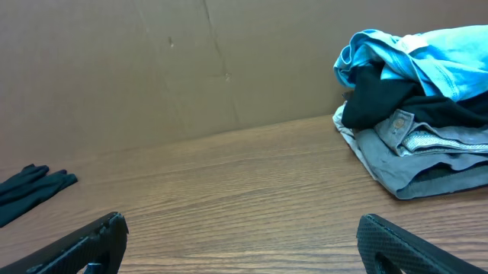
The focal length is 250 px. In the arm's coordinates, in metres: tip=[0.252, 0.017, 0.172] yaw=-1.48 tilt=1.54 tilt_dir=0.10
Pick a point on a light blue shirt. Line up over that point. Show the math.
Light blue shirt: pixel (427, 49)
Spot straight below the gripper: below the image
Gap right in the image ~ 0.252 m
Gap up in the image ~ 0.284 m
Image right, in the arm's axes = (cos(yaw), sin(yaw)) = (cos(-1.48), sin(-1.48)) = (0.091, -0.996)
Image up, in the arm's axes = (-sin(yaw), cos(yaw)) = (0.996, 0.091)
Move = gap right * image right + gap up * image up = 0.252 * (0.091, -0.996) + 0.284 * (0.996, 0.091) = (0.306, -0.225) m
Goal = tip + move = (0.252, 0.017) + (0.306, -0.225) = (0.558, -0.208) m
Distance to move = sqrt(0.306**2 + (-0.225)**2) = 0.380 m
Lined up to begin with (within 0.02 m)? 0.380 >= 0.02, so no
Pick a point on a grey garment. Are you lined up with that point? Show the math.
Grey garment: pixel (412, 164)
Spot straight below the gripper: below the image
Gap right in the image ~ 0.186 m
Gap up in the image ~ 0.193 m
Image right, in the arm's axes = (cos(yaw), sin(yaw)) = (cos(-1.48), sin(-1.48)) = (0.091, -0.996)
Image up, in the arm's axes = (-sin(yaw), cos(yaw)) = (0.996, 0.091)
Move = gap right * image right + gap up * image up = 0.186 * (0.091, -0.996) + 0.193 * (0.996, 0.091) = (0.209, -0.168) m
Goal = tip + move = (0.252, 0.017) + (0.209, -0.168) = (0.461, -0.151) m
Distance to move = sqrt(0.209**2 + (-0.168)**2) = 0.268 m
Lined up (within 0.02 m)? 0.268 >= 0.02, so no
